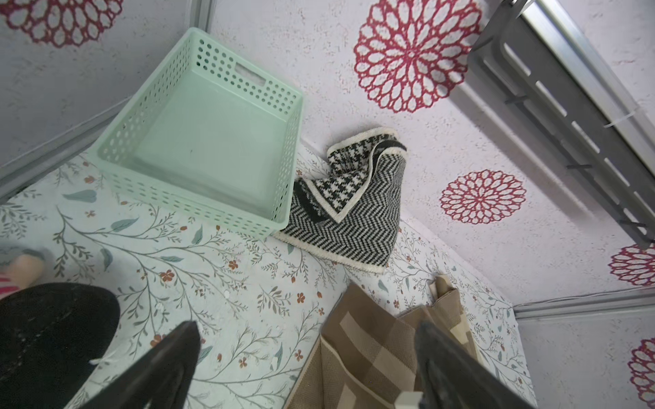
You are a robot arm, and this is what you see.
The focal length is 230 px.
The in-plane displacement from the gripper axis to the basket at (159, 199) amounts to 22 centimeters to the left and 5 centimeters down.
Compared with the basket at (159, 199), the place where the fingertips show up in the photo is lower.
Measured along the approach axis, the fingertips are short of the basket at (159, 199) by 23 centimeters.
